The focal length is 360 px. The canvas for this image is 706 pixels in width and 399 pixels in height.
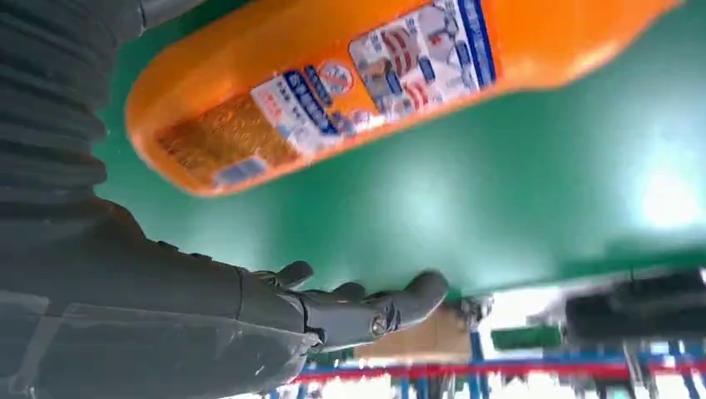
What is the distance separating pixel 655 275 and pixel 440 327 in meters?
0.41

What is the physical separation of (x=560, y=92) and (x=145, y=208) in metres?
0.39

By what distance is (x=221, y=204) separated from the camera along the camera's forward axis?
363 millimetres

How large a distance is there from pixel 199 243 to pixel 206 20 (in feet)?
1.11

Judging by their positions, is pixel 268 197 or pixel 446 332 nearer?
pixel 268 197

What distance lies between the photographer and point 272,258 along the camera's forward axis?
1.674ft

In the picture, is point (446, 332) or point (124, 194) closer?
point (124, 194)

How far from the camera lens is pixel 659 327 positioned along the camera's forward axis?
69.7cm

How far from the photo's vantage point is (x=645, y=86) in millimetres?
239

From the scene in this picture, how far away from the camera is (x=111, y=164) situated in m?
0.30

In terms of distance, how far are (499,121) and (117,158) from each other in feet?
0.99

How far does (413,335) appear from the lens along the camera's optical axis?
74.7cm

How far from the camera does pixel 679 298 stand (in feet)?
2.00

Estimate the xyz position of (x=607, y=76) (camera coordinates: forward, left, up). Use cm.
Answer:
(23.0, -16.4, 8.2)

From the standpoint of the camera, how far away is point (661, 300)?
619mm

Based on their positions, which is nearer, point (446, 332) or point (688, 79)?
point (688, 79)

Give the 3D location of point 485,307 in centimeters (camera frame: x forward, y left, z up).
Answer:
(77.9, -28.6, -23.0)

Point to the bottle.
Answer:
(383, 83)
